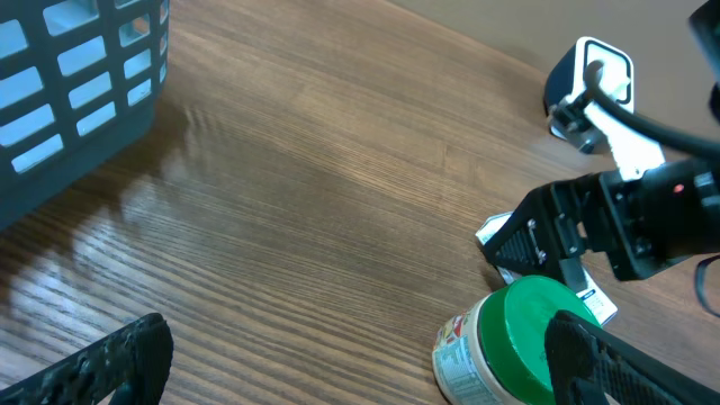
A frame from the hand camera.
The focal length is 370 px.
Prompt: Along the direction of approach, how far does the grey basket seen at column 83, row 46 lie ahead of the tips?
Response: 4.7 inches.

Prompt: The grey basket seen at column 83, row 46 sits on which side of the fingers, left or right?
Response: Left.

